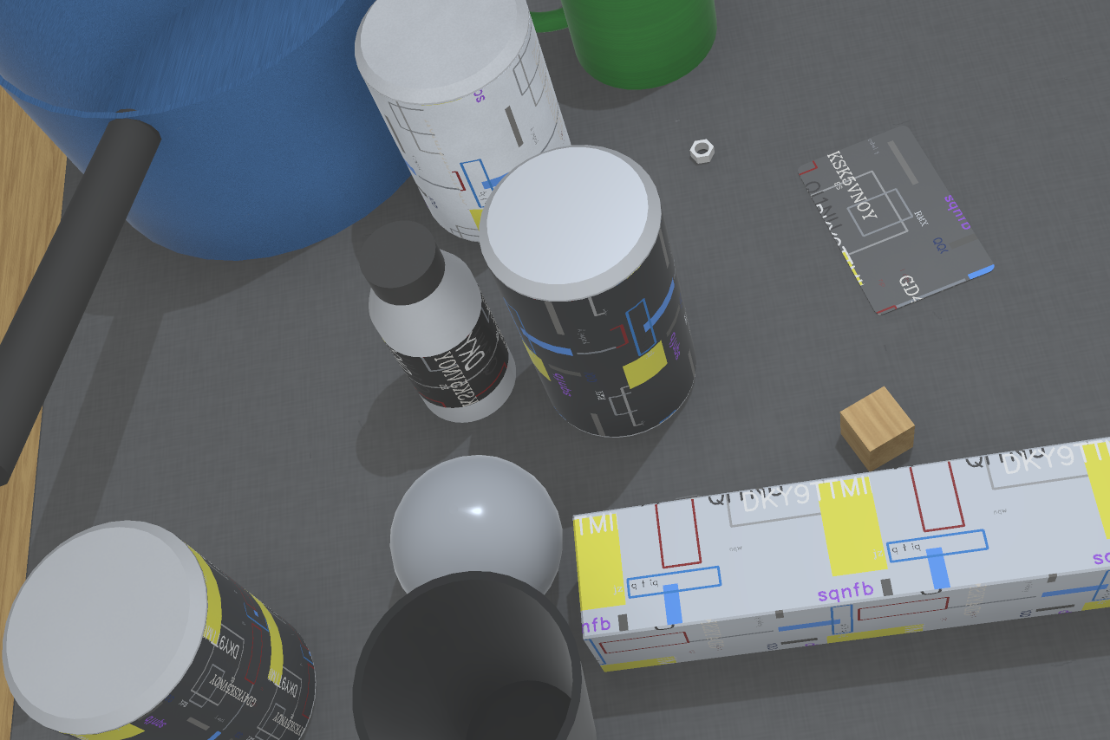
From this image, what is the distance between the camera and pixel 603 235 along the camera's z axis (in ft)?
1.494

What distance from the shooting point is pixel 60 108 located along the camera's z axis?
0.549 metres

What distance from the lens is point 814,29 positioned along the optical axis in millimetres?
634

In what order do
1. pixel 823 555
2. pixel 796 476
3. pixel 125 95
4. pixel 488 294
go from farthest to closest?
pixel 125 95
pixel 488 294
pixel 796 476
pixel 823 555

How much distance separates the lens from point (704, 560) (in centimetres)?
47.2

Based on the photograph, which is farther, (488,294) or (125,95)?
(125,95)

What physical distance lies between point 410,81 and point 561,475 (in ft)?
0.566

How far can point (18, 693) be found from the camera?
1.424 ft

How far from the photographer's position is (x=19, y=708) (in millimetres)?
552

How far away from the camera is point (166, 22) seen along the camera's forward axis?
0.722m

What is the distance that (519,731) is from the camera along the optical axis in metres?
0.501

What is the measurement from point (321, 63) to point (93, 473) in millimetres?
215

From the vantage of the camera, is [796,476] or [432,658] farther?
[796,476]

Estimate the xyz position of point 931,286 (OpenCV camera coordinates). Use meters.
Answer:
(0.160, -0.035, 0.556)

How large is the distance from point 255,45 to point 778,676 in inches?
16.93

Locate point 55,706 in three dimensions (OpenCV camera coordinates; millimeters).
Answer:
(-163, 110, 428)

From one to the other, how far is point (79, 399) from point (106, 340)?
0.032 meters
